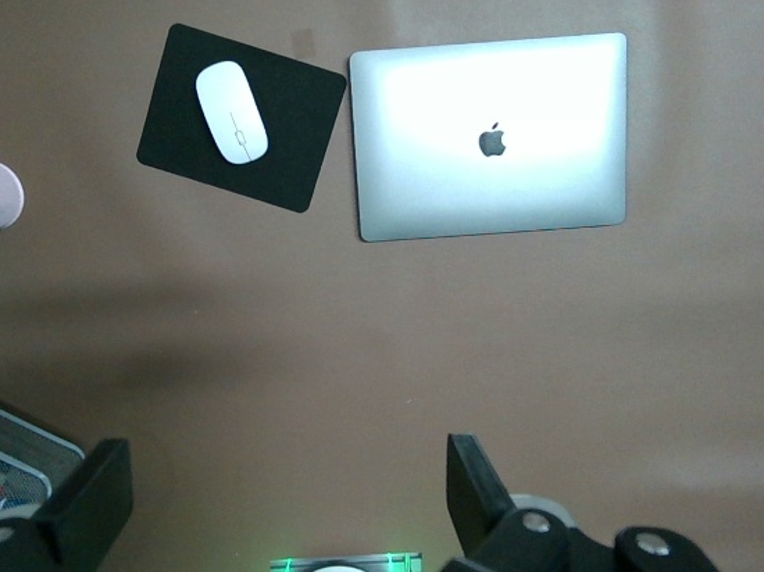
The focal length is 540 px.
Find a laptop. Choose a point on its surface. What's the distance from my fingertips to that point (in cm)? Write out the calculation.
Where the fingertips would meet: at (291, 448), depth ≈ 16.4 cm
Laptop: at (489, 138), depth ≈ 59.9 cm
Ahead = object depth − fingertip depth = 59.9 − 16.4 = 43.5 cm
Right of the fingertips ≈ 19.4 cm
Down from the fingertips ≈ -18.1 cm
Straight-line distance = √(ahead² + right² + down²) = √(43.5² + 19.4² + (-18.1)²) = 51.0 cm
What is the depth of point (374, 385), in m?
0.652
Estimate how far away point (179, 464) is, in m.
0.674
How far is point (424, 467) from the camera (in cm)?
66.7
